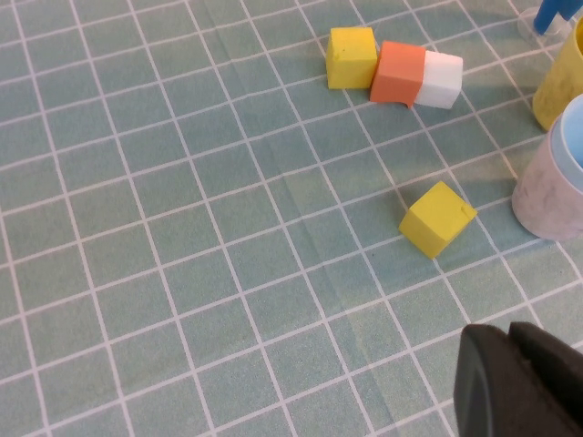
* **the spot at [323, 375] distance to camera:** 37 centimeters
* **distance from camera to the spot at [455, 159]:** 45 centimeters
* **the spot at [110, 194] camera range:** 43 centimeters
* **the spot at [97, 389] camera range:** 36 centimeters
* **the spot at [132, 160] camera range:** 44 centimeters
